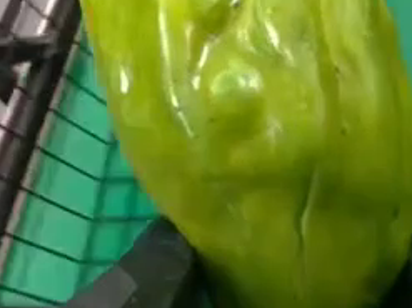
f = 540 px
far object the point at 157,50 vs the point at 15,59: point at 15,59
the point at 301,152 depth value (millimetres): 66
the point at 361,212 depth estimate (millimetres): 69
